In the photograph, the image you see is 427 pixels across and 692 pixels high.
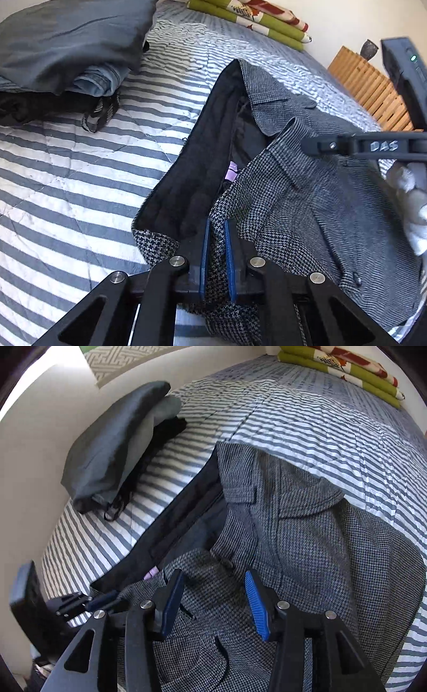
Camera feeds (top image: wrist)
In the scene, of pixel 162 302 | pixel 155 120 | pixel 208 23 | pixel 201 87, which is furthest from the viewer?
pixel 208 23

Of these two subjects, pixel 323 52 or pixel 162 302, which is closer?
pixel 162 302

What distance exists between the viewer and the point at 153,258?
106 mm

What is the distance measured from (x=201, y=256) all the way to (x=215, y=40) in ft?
2.39

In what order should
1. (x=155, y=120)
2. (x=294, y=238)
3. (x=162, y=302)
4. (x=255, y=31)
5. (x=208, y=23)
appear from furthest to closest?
(x=255, y=31) > (x=208, y=23) > (x=155, y=120) > (x=294, y=238) > (x=162, y=302)

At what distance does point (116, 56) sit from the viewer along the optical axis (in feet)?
0.56

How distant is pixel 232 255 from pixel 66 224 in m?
0.15

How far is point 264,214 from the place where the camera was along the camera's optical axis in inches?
5.41

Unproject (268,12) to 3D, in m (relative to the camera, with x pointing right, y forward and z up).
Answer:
(0.435, 1.106, 1.265)

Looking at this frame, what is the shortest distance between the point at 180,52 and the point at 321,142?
426 mm

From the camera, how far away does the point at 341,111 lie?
62.2 cm

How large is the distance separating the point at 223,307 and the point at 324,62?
91.10 inches

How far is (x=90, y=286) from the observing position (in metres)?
0.11

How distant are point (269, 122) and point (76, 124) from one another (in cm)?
25.0

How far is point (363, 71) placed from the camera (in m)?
1.02

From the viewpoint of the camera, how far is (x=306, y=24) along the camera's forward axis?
1.17 metres

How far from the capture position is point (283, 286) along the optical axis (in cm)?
5.7

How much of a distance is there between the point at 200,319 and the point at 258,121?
225 mm

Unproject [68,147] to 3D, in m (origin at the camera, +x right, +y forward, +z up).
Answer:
(-0.164, 0.176, 0.028)

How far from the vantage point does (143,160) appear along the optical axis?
20.3cm

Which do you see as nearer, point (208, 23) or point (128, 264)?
point (128, 264)

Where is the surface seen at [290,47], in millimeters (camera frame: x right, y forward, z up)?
(662, 1335, 1078)

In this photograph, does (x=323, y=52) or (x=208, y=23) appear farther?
(x=323, y=52)
